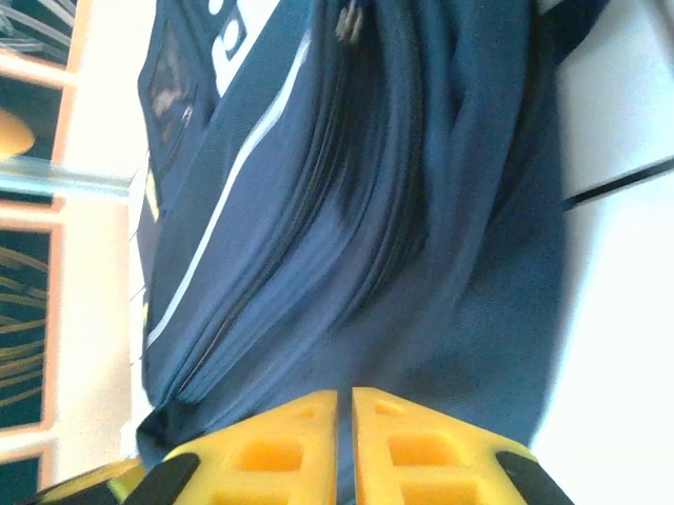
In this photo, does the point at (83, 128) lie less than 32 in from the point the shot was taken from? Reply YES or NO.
YES
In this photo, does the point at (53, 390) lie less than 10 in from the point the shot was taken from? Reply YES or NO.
NO
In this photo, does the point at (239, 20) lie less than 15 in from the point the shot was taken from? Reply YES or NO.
YES
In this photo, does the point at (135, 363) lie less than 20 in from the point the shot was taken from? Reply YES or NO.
NO
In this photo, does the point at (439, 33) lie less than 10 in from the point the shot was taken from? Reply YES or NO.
YES
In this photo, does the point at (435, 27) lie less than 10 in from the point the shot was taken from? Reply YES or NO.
YES
